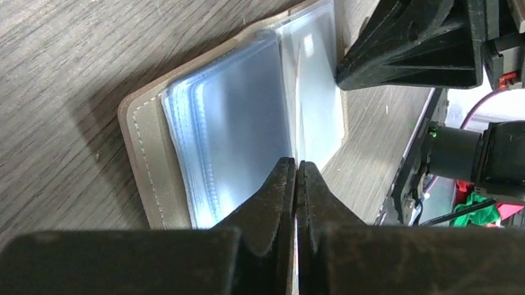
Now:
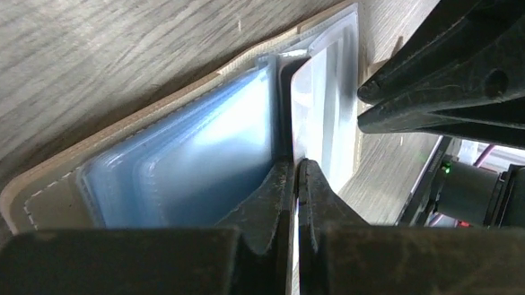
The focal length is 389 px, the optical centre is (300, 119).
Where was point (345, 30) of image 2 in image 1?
[324, 16]
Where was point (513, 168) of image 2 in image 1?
[492, 125]
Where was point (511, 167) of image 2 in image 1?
[490, 125]
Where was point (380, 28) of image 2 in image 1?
[353, 13]
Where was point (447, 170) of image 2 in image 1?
[434, 135]
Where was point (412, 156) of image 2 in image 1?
[399, 123]
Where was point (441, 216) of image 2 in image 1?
[436, 179]
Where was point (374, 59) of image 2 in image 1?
[350, 41]
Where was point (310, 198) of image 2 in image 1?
on the gripper
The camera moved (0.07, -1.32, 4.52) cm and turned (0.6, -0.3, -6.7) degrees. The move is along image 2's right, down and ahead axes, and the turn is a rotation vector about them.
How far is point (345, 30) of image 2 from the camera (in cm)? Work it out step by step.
Match in image 1: (324, 16)
Lens distortion: small
With the camera's turn undone = (324, 16) rotated by (-0.6, 0.3, 6.7) degrees = (338, 24)
Shift in x = 338 − 345 = -7 px, too small to triangulate
Depth by eye ≈ 17.4 cm
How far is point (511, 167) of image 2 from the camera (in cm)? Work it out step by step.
Match in image 1: (490, 125)
Lens distortion: small
With the camera's turn undone = (490, 125) rotated by (-0.6, 0.3, 6.7) degrees = (490, 151)
Shift in x = 490 − 511 = -21 px
Pixels from centre = 490 − 300 = 190 px
Depth = (focal length × move right − pixels from centre × move ahead) ÷ shift = (389 × 0.07 − 190 × 4.52) ÷ (-21) = (27.23 − 858.8) ÷ (-21) = -831.57 ÷ (-21) = 39.6 cm
